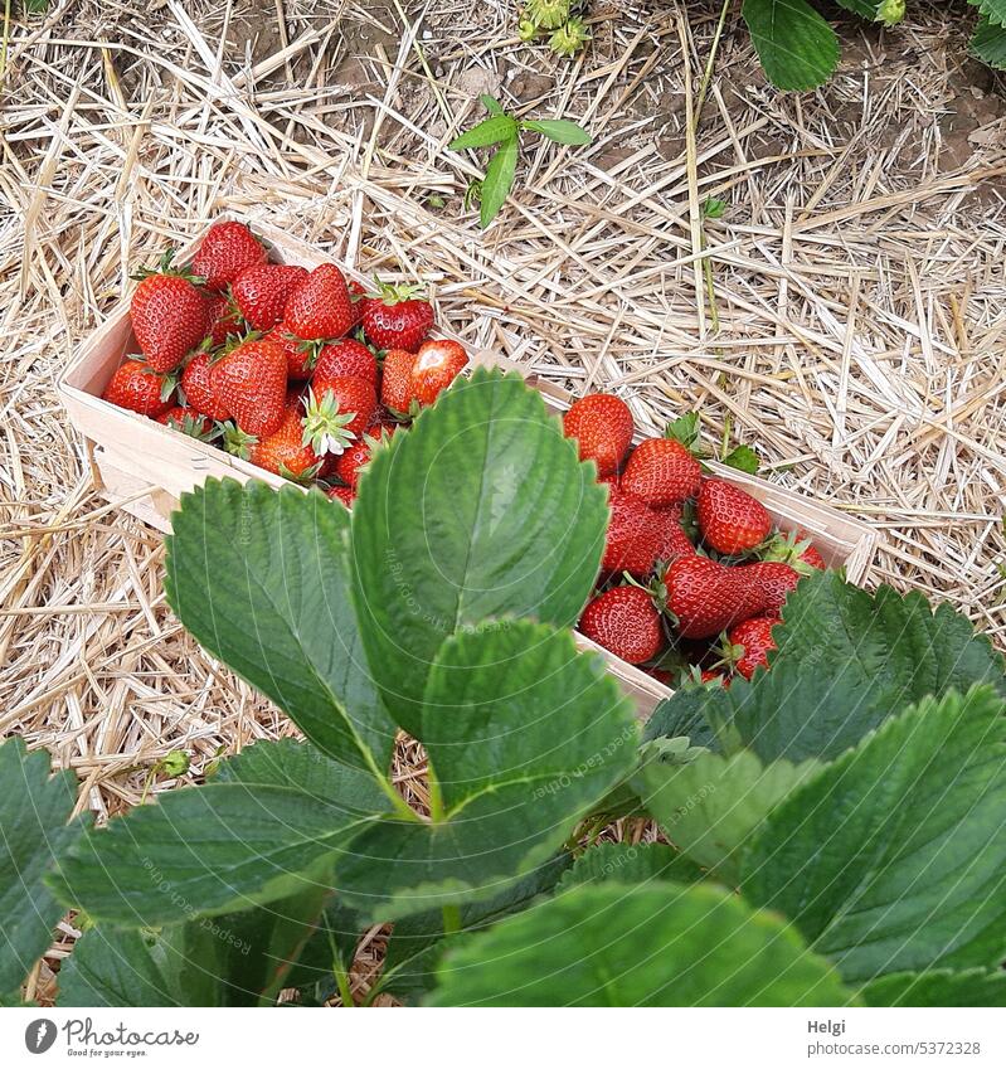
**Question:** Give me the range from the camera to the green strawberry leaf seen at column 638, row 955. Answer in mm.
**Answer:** about 302 millimeters

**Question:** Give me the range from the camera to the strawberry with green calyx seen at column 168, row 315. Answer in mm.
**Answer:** about 620 millimeters

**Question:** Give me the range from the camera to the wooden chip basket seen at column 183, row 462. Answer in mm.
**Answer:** about 601 millimeters

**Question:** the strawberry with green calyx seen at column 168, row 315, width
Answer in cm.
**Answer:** about 3.3 centimeters

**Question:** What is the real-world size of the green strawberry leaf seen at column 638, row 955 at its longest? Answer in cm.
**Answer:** about 7.7 centimeters

